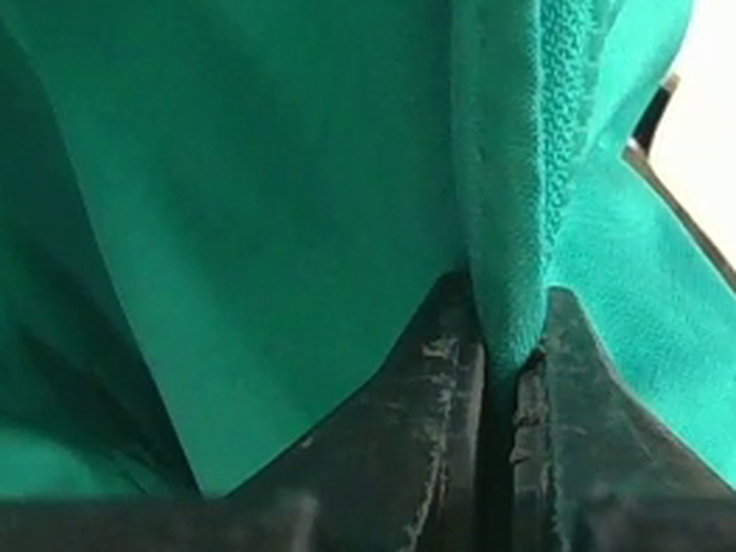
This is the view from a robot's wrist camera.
### If you measured from the camera, how much farther would the spot at (267,276) be than the spot at (533,197)?
Roughly 2.2 inches.

### How distant is the spot at (726,9) from the spot at (535,158)?
That's roughly 10.2 inches.

### Which would the camera see as farther away: the spot at (535,158) or the spot at (673,144)?
Probably the spot at (673,144).

### The spot at (729,102) to the spot at (533,197), how far?
roughly 9.6 inches

### What's the depth of the spot at (647,516) in this frame?
1.4 inches, roughly.

### What's the camera depth reading for the spot at (726,9)?
Roughly 13.5 inches from the viewpoint.

